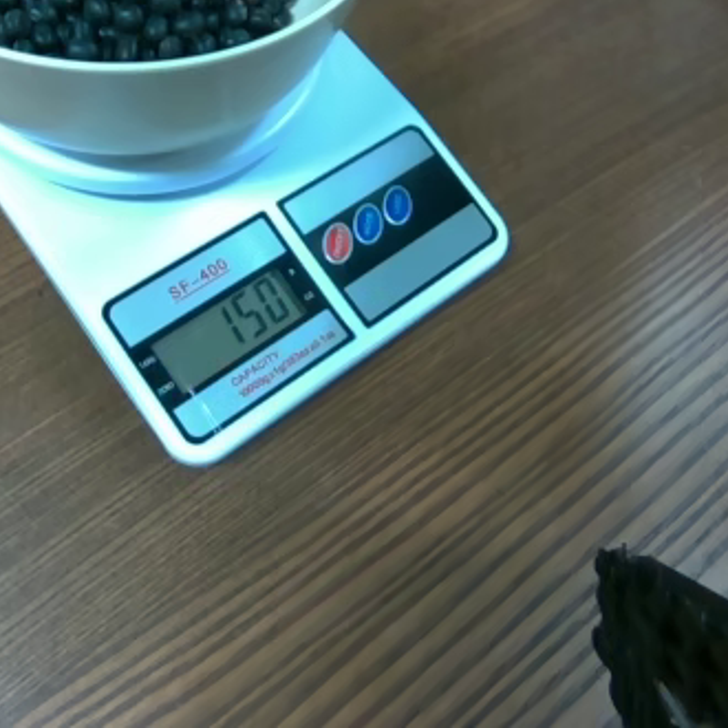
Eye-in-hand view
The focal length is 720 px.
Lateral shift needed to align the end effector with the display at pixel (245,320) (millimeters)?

11 millimeters to the left to line up with the display at pixel (245,320).

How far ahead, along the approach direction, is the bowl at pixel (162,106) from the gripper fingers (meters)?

Around 0.124 meters to go.

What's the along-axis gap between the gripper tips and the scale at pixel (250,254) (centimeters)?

16.4 centimeters ahead.

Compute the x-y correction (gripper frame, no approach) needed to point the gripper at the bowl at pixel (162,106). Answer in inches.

To center the bowl at pixel (162,106) on the tool axis, the gripper moves 1.2 inches to the left and 1.7 inches up.

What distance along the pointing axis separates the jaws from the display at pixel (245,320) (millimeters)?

Still 148 millimeters.

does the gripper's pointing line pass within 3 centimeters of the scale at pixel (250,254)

yep

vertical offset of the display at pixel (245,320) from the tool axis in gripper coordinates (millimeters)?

The TCP, moving up or down in the gripper frame to center on the display at pixel (245,320), needs to go 31 millimeters down.

